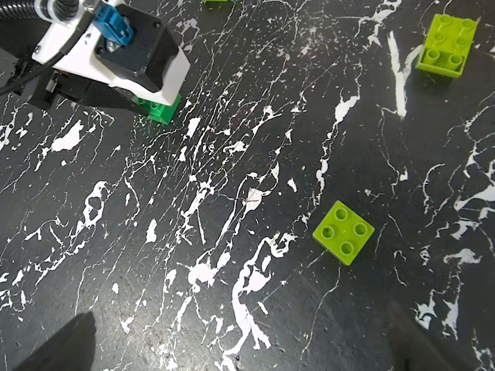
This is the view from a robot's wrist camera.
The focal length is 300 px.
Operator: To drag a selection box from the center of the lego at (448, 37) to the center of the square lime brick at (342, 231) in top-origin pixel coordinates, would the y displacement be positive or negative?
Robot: Positive
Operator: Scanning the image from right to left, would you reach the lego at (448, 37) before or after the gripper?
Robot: Before
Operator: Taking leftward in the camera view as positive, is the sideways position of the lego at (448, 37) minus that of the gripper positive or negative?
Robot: Negative
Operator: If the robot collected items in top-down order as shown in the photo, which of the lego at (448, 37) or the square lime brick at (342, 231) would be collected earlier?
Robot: The lego
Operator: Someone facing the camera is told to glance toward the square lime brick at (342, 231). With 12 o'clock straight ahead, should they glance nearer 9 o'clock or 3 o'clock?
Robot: 9 o'clock
